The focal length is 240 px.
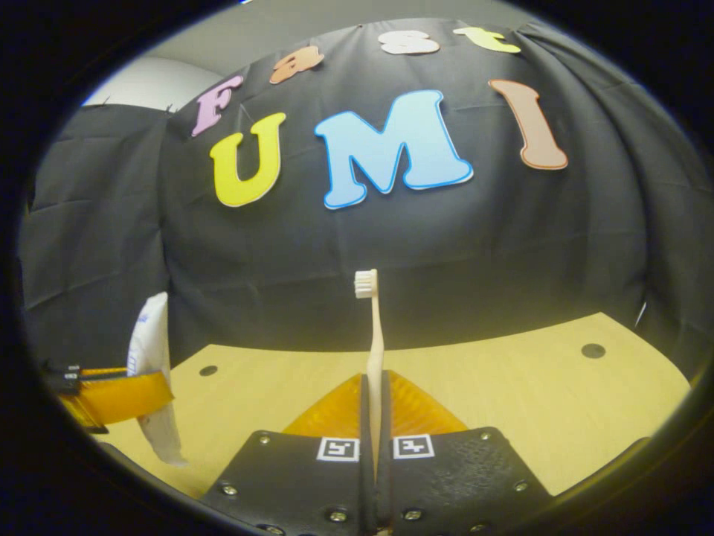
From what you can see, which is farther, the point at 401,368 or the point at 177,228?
the point at 177,228

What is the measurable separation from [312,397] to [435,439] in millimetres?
362

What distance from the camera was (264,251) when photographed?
2.097 feet

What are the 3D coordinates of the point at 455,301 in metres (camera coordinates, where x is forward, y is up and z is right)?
(0.504, -0.085, 0.224)

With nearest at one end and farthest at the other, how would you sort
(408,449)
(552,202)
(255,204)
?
(408,449) → (552,202) → (255,204)

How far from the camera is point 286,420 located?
0.956 ft

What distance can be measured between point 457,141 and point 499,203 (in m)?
0.184

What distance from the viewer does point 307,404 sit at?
333 mm

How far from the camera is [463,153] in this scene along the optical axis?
1.413ft

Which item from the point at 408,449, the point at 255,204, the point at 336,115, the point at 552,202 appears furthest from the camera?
the point at 255,204

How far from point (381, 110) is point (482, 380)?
692 millimetres

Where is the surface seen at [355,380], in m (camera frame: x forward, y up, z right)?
(0.126, -0.075, -0.002)

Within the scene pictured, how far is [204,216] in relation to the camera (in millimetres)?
696

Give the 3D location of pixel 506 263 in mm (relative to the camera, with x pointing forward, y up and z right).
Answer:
(453, 12, 329)

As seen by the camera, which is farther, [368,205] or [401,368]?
[368,205]

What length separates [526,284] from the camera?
1.457 feet

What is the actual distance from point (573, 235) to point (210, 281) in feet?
3.572

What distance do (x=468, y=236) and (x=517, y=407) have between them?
39.1 centimetres

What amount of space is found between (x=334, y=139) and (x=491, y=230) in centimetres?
45.3

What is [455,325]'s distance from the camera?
1.687 ft

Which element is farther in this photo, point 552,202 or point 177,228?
point 177,228

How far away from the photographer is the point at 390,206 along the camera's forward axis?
1.678ft

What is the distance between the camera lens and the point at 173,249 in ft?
2.407
